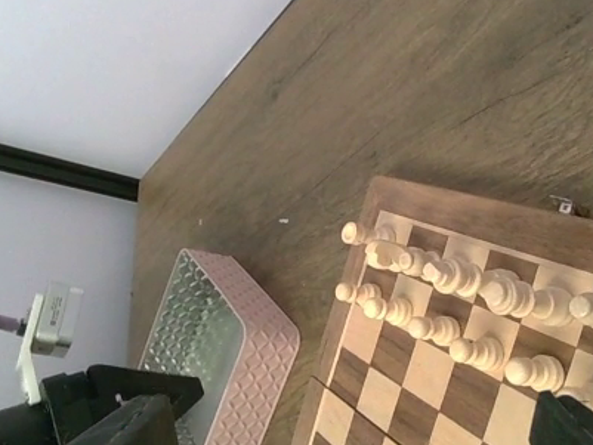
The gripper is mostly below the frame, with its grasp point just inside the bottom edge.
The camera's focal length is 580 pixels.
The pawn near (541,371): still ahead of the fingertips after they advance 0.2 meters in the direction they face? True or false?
false

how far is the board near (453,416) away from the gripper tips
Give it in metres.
0.217 meters

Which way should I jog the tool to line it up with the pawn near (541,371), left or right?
right

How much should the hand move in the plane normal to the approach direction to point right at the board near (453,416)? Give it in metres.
0.053 meters right / 0.143 meters down

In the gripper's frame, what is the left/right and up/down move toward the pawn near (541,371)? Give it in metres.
0.082 meters right / 0.091 meters down

